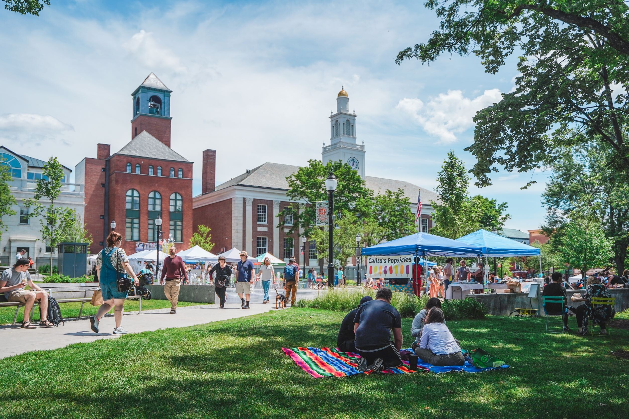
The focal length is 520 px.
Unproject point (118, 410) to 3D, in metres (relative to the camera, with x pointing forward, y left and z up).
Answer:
(4.75, 1.80, -1.84)

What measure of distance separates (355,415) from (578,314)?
9101 millimetres

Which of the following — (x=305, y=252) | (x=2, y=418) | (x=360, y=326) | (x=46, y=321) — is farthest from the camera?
(x=305, y=252)

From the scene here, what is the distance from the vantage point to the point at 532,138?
15617 mm

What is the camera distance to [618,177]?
1702 cm

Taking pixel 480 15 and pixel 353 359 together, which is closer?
pixel 353 359

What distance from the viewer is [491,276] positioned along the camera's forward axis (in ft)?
121

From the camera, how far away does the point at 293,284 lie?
1816 cm

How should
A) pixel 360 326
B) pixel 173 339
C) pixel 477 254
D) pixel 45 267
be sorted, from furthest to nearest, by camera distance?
pixel 45 267 > pixel 477 254 > pixel 173 339 > pixel 360 326

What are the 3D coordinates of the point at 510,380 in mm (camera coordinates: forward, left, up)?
(6383, -2419, -2109)

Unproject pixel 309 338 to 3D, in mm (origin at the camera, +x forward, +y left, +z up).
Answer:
(9414, 98, -2353)

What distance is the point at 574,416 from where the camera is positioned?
4.91 m

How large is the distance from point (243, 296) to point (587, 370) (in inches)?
669

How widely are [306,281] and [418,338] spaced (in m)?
34.0

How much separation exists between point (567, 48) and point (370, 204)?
109ft

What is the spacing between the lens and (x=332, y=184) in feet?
60.1

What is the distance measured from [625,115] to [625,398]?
44.2 feet

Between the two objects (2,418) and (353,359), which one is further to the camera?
(353,359)

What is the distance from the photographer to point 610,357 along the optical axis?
28.0 feet

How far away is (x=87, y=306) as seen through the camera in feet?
50.9

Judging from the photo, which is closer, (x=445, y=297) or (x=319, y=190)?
(x=445, y=297)

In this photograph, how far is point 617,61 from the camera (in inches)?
453

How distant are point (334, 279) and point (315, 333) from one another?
100 feet
